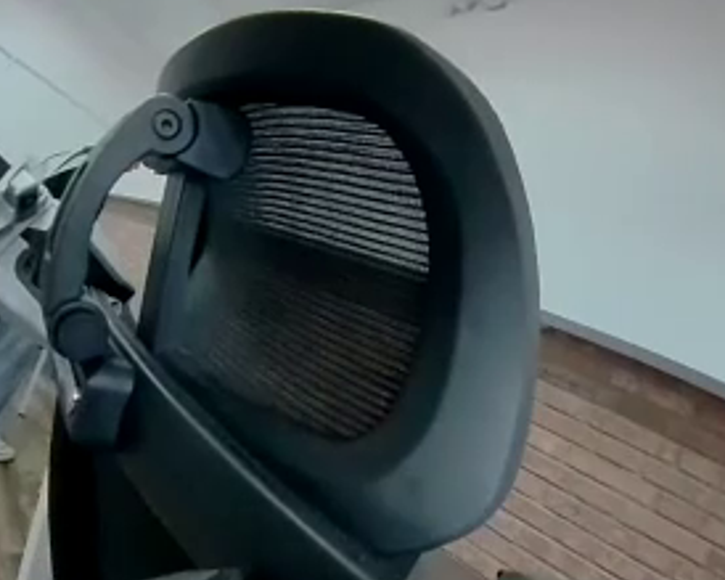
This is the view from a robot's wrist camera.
Q1. Give me the range from the camera to point (705, 472).
[A] 64.6 centimetres
[B] 44.4 centimetres
A1. A

Q2. What is the depth value of point (691, 210)?
[A] 84.4 centimetres
[B] 54.0 centimetres
A2. A

Q3. Give me the range from the camera to point (721, 472).
[A] 134.5 centimetres
[B] 62.7 centimetres
A3. B

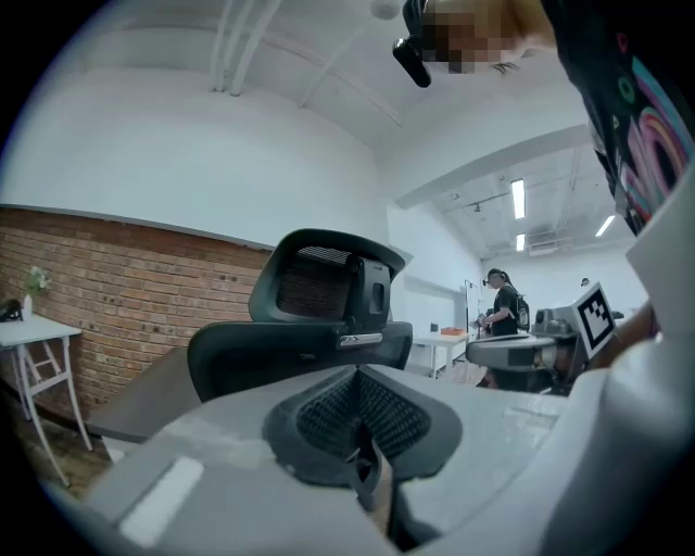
Q4. Give me the range from the camera to point (262, 173).
[A] 145.0 centimetres
[B] 93.7 centimetres
[C] 39.2 centimetres
[D] 60.6 centimetres
A4. B

Q5. What is the depth value of point (216, 194)?
[A] 75.8 centimetres
[B] 107.3 centimetres
A5. A

Q6. Give me the range from the camera to point (226, 225).
[A] 138.6 centimetres
[B] 79.9 centimetres
A6. B

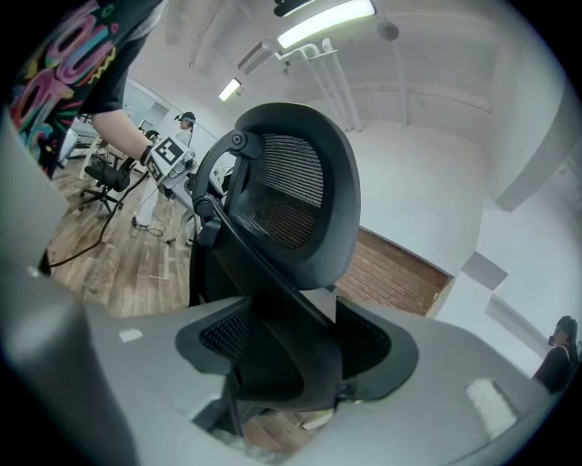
Q7. Give me the range from the camera to point (319, 104).
[A] 88.7 centimetres
[B] 175.1 centimetres
A7. B

Q8. What is the depth value of point (386, 160)?
[A] 254.9 centimetres
[B] 125.6 centimetres
A8. B

Q9. Give me the range from the camera to point (413, 246).
[A] 94.6 centimetres
[B] 27.8 centimetres
[C] 51.3 centimetres
A9. A

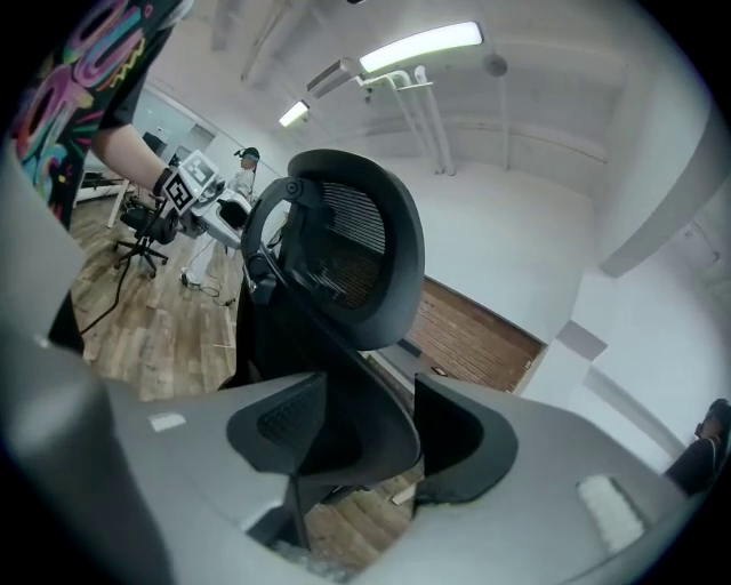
Q10. Give me the range from the camera to point (465, 240).
[A] 148.4 centimetres
[B] 220.9 centimetres
[C] 99.7 centimetres
A10. A

Q11. What is the depth value of point (442, 182)?
[A] 100.3 centimetres
[B] 175.9 centimetres
[C] 308.5 centimetres
A11. B

Q12. Give me the range from the camera to point (431, 194).
[A] 180.6 centimetres
[B] 339.1 centimetres
A12. A

